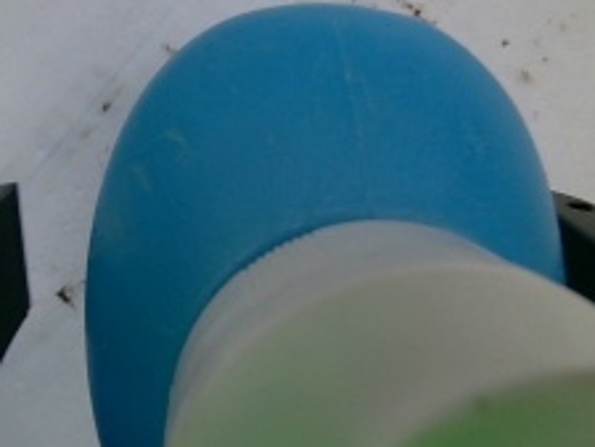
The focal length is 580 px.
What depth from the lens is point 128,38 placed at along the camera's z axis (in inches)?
7.93

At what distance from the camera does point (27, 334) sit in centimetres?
21.7

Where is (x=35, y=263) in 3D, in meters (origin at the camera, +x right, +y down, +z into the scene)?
(-0.102, 0.016, 0.212)

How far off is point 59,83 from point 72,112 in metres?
0.012

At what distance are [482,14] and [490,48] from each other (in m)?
0.013

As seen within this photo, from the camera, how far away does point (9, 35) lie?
0.194 metres

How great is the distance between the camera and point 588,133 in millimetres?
240

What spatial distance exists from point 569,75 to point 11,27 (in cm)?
21.0

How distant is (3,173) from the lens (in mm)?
203

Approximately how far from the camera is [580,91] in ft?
0.773

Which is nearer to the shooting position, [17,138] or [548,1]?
[17,138]

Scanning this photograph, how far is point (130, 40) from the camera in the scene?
0.202 m

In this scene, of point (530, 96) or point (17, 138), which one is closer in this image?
point (17, 138)

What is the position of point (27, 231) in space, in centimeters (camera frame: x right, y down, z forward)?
(-10.4, 0.3, 20.9)

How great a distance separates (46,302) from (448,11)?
189 mm

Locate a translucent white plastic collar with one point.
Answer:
(387,347)

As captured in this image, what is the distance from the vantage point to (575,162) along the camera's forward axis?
24.1 cm

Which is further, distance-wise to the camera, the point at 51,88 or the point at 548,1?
the point at 548,1
